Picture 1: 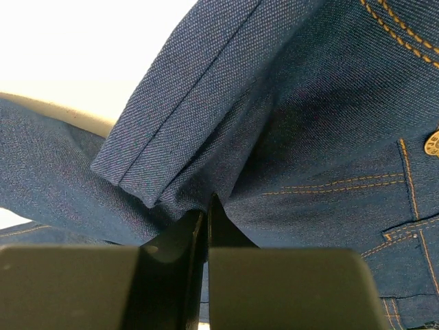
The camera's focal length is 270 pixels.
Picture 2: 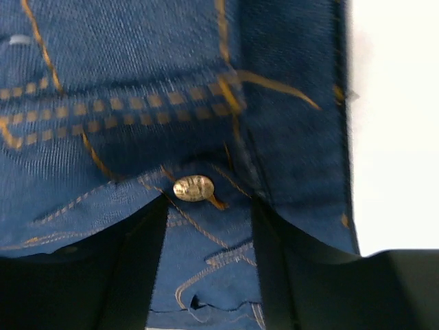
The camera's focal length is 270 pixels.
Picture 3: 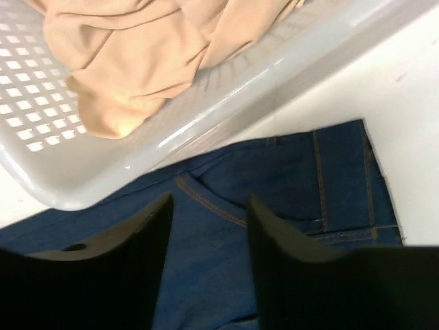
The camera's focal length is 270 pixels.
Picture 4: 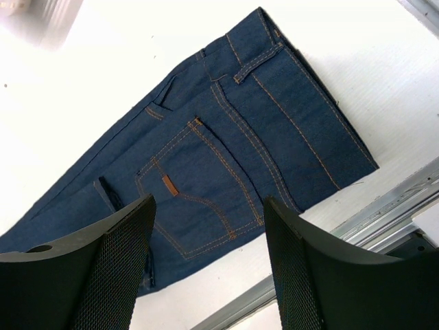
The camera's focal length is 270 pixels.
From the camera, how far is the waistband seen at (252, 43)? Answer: about 27.6 cm
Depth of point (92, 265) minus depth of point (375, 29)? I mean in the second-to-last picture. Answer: about -14.9 cm
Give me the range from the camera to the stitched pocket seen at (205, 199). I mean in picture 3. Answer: about 27.0 cm
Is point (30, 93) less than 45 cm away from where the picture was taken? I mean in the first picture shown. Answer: yes
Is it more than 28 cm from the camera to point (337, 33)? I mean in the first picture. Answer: no
